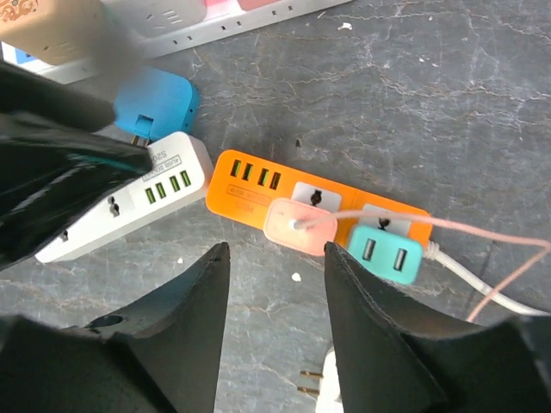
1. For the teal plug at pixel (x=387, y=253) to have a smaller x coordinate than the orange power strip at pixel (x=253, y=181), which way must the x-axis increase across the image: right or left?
Left.
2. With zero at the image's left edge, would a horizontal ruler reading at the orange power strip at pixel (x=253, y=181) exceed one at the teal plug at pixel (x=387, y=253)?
No.
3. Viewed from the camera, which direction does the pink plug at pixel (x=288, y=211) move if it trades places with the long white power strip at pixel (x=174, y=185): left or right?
Left.
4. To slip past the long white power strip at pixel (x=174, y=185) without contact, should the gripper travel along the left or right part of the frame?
Right.
